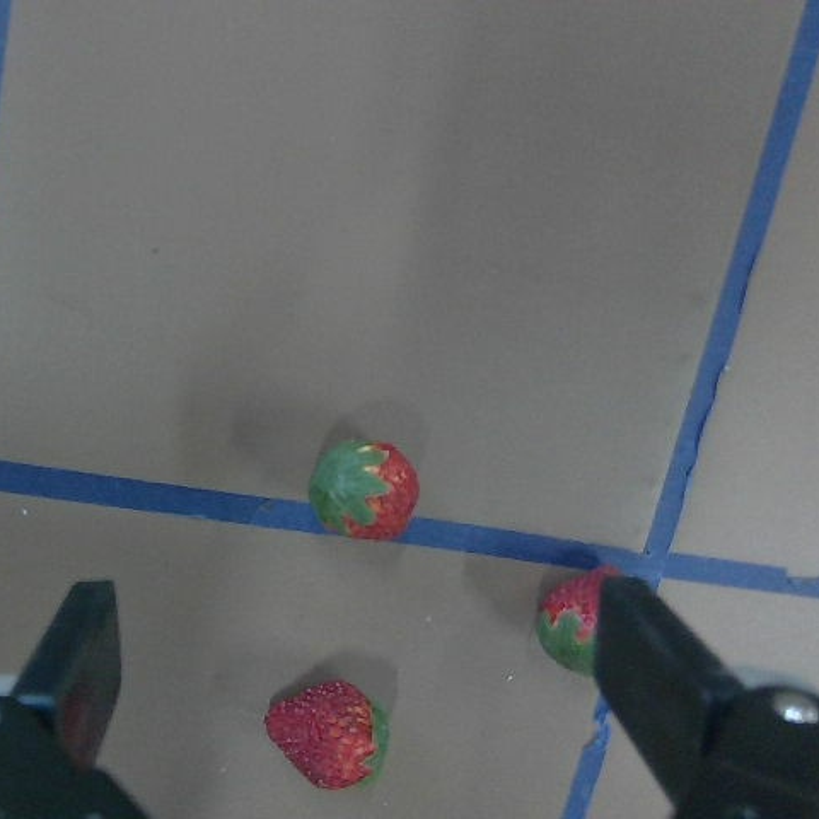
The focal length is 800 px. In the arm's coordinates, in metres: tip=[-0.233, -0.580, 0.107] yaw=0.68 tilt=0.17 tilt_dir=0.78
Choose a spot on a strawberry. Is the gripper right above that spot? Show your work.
Strawberry: pixel (326, 729)
Going straight down, the gripper lands at: (289, 474)
Offset right in the image: about 0.008 m
Offset up in the image: about -0.076 m
Image right, in the arm's axes = (cos(yaw), sin(yaw)) = (cos(0.68), sin(0.68)) = (0.778, 0.629)
Image up, in the arm's axes = (-sin(yaw), cos(yaw)) = (-0.629, 0.778)
Move = offset right * image right + offset up * image up = 0.008 * (0.778, 0.629) + (-0.076) * (-0.629, 0.778) = (0.054, -0.054) m
Goal = tip + move = (-0.233, -0.580) + (0.054, -0.054) = (-0.179, -0.634) m
Length of the move = sqrt(0.054^2 + (-0.054)^2) = 0.076 m
Lined up (within 0.02 m)? 0.076 >= 0.02, so no
